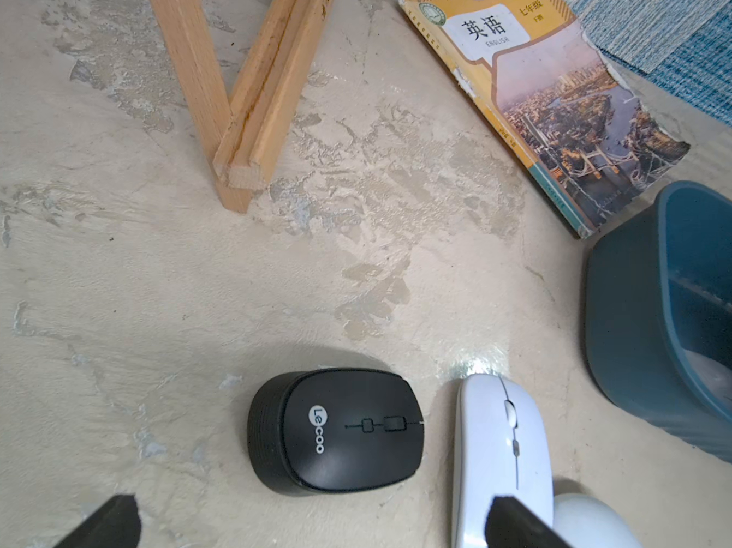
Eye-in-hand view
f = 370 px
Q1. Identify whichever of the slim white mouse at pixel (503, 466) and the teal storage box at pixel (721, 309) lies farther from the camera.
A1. The teal storage box.

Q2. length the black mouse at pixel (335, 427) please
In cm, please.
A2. 9.3 cm.

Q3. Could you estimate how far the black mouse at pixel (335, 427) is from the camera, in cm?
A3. 17.5 cm.

